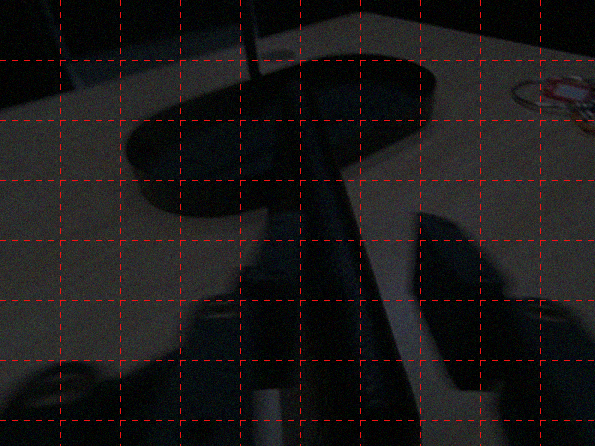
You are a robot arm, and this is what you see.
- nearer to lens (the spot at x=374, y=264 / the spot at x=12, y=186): the spot at x=374, y=264
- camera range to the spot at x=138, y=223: 11.6 in
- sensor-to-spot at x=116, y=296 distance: 9.6 in
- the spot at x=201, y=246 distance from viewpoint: 10.7 in
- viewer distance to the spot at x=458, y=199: 11.1 in
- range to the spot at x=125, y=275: 10.1 in
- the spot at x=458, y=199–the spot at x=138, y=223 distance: 9.0 in
